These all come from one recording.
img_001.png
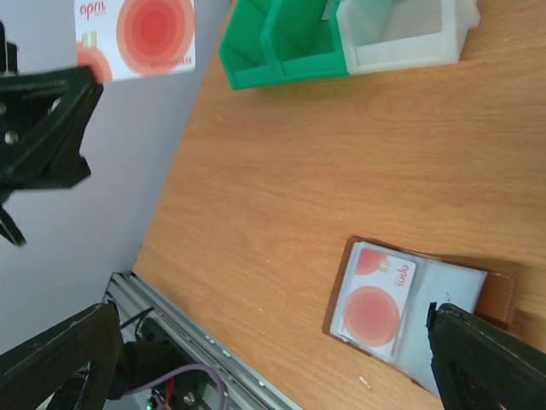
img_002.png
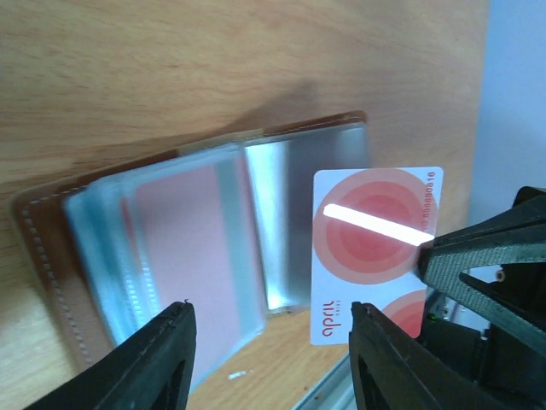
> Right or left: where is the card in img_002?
right
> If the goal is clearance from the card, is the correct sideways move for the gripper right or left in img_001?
right
